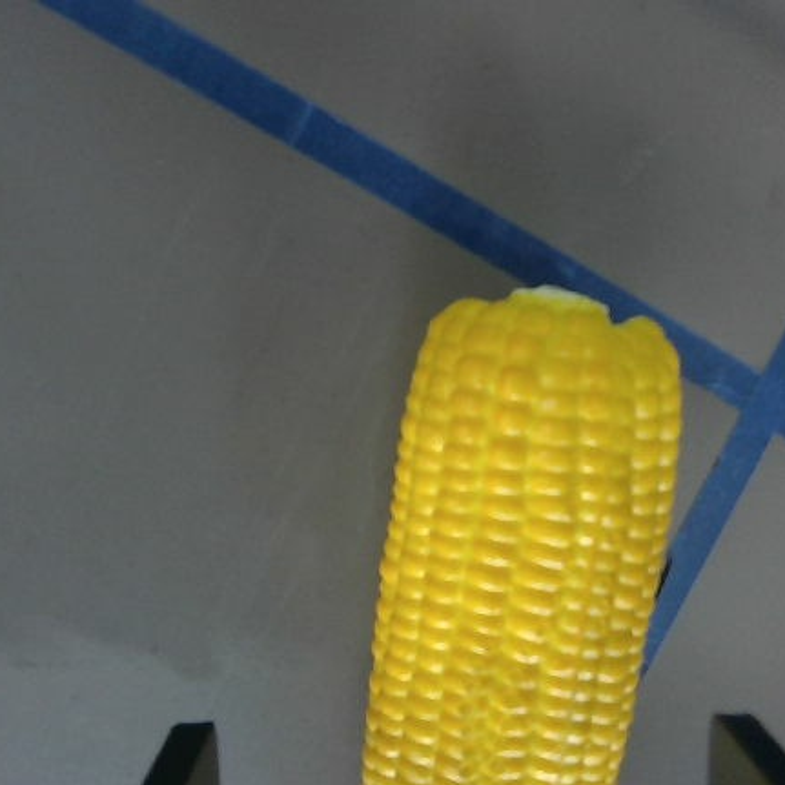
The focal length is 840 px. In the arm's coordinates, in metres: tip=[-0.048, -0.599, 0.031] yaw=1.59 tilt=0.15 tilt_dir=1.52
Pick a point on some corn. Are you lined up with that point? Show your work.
Corn: pixel (529, 510)
Going straight down, the gripper lands at: (456, 742)
Gap right in the image ≈ 0.010 m
Gap up in the image ≈ 0.047 m
Image right, in the arm's axes = (cos(yaw), sin(yaw)) = (cos(1.59), sin(1.59)) = (-0.019, 1.000)
Image up, in the arm's axes = (-sin(yaw), cos(yaw)) = (-1.000, -0.019)
Move = gap right * image right + gap up * image up = 0.010 * (-0.019, 1.000) + 0.047 * (-1.000, -0.019) = (-0.047, 0.009) m
New position = tip + move = (-0.048, -0.599) + (-0.047, 0.009) = (-0.095, -0.590) m
Length of the move = sqrt((-0.047)^2 + 0.009^2) = 0.048 m
Lined up (within 0.02 m)? 0.048 >= 0.02, so no
